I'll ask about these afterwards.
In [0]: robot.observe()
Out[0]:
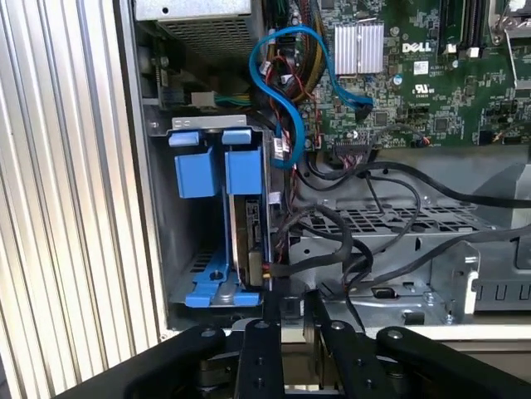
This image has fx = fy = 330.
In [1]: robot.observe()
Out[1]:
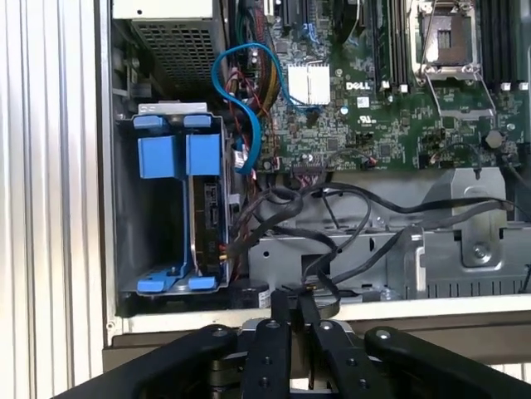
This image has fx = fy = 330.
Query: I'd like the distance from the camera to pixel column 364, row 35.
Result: 356 mm
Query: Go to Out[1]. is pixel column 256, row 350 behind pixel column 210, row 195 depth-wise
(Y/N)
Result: N
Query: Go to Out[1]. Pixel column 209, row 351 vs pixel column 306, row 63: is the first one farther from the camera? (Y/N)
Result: N
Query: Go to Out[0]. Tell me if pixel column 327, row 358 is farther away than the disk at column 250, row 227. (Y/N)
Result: N
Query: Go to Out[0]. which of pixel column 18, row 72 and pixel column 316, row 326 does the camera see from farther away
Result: Pixel column 18, row 72
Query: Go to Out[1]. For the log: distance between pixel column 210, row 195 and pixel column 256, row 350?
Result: 138 mm
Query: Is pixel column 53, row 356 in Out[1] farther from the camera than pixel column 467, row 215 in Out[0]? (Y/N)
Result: Y
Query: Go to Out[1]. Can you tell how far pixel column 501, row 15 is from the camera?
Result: 361 mm
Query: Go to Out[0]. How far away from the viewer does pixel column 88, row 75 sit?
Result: 340 mm
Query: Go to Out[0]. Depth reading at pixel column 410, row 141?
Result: 321 mm
